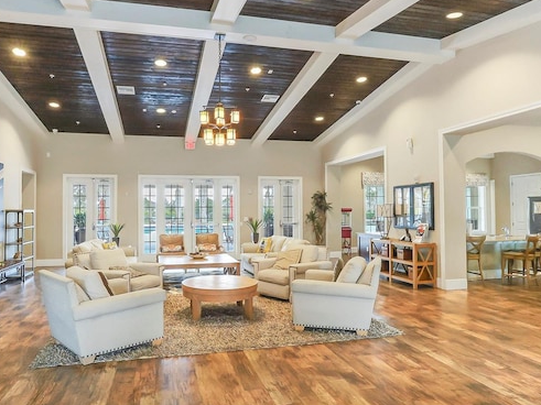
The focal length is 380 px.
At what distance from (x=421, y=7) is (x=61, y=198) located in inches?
348

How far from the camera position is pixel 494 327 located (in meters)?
4.60

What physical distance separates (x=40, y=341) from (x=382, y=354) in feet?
11.5

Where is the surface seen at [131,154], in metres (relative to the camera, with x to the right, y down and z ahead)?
(-3.69, -1.27, 9.99)

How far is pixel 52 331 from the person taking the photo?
3.78m

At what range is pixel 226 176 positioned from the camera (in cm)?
1063

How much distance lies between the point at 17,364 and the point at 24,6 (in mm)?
4018

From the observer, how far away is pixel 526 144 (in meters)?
7.58

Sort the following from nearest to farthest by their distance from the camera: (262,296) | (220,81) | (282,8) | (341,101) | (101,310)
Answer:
1. (101,310)
2. (282,8)
3. (262,296)
4. (220,81)
5. (341,101)

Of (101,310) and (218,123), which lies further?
(218,123)

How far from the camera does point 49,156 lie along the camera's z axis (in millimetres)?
9446

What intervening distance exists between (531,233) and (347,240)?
4.59m

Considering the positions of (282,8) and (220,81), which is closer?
(282,8)

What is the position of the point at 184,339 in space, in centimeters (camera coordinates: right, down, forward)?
(-91, 144, 399)

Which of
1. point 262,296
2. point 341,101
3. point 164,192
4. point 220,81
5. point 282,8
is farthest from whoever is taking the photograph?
point 164,192

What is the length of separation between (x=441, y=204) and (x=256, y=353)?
4548mm

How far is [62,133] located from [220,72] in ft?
17.3

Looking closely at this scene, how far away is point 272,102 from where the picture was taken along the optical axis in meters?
8.29

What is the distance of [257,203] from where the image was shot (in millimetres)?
10918

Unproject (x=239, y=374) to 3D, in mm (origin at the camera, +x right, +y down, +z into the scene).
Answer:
(-263, 1449, 3215)

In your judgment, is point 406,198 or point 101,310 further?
point 406,198

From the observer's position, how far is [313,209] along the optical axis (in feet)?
37.0

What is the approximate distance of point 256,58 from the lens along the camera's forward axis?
20.8ft
